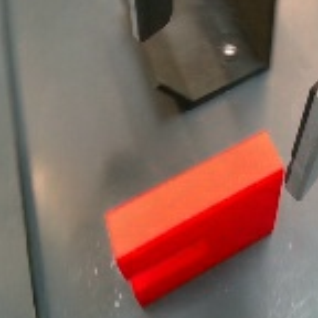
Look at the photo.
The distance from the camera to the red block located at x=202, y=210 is 18.7 cm.
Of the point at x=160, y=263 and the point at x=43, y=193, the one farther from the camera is the point at x=43, y=193.
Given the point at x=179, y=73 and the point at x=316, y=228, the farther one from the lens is the point at x=179, y=73.
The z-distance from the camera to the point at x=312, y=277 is 22.1 cm.
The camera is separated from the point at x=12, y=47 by 37.3 cm.
